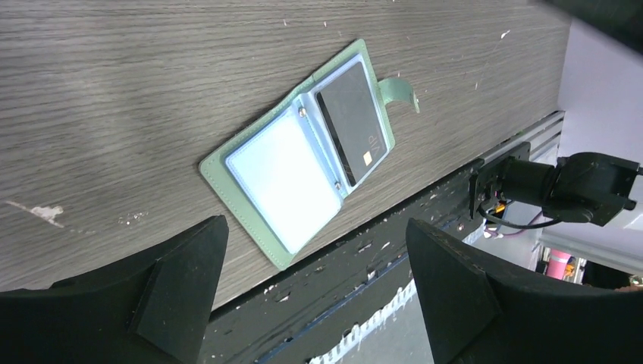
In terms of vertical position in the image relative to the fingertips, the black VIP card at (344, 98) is further up.
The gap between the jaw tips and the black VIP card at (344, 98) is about 126 mm.
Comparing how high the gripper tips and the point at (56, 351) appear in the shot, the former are higher.
